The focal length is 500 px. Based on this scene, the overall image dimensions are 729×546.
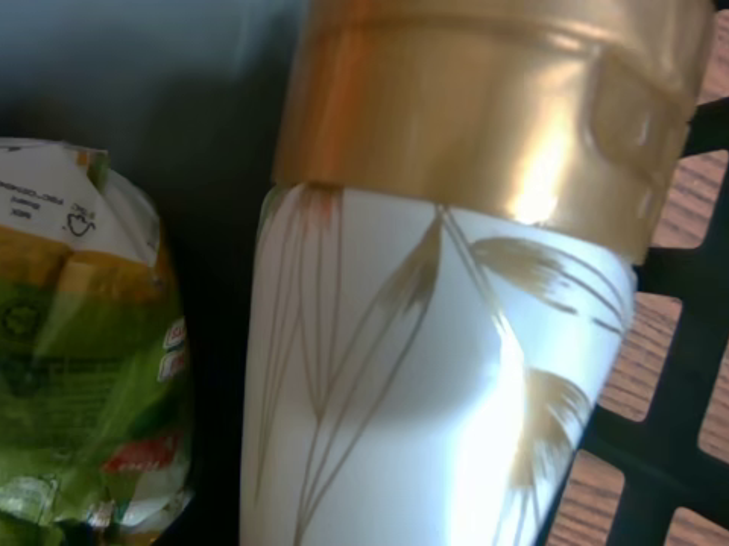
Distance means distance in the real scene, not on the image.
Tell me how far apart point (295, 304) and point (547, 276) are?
3.2 cm

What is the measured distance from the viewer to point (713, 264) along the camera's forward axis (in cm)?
9.3

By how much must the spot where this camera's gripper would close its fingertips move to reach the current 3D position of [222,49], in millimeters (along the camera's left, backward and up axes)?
(26, -18, 87)

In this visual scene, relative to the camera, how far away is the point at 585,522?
16.8cm

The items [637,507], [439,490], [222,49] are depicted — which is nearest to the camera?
[439,490]

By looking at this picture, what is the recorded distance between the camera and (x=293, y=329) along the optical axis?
0.063 metres

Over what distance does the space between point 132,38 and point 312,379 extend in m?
0.093

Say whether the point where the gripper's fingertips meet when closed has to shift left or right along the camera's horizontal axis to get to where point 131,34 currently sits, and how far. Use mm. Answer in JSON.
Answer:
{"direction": "left", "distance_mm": 46}

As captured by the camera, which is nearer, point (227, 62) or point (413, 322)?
point (413, 322)

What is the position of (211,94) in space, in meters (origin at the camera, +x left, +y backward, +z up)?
(0.036, -0.114, 0.042)

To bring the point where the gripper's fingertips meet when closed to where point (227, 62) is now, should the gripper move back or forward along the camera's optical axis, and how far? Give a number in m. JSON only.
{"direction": "forward", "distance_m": 0.019}

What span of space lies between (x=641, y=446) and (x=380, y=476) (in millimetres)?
62

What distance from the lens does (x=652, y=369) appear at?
0.170 metres

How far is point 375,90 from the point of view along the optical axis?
61 mm

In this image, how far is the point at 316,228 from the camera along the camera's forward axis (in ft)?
0.206

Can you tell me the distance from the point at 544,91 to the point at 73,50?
0.335 feet

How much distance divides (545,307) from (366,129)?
31mm

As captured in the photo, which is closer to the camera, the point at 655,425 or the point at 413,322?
the point at 413,322

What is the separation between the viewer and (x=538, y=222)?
0.062m

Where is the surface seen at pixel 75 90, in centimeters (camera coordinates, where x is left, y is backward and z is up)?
(6.6, -10.7, 4.2)

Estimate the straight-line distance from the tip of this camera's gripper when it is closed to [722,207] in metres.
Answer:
0.087

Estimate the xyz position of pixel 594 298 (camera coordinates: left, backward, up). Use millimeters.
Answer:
(-29, -65, -3)

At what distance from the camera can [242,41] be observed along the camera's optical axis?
114 millimetres

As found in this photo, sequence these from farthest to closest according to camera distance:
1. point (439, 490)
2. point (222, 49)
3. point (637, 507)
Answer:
point (222, 49), point (637, 507), point (439, 490)

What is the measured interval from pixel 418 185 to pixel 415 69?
1.4 centimetres

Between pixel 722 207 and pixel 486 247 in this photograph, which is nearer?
pixel 486 247

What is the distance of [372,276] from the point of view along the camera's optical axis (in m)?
0.061
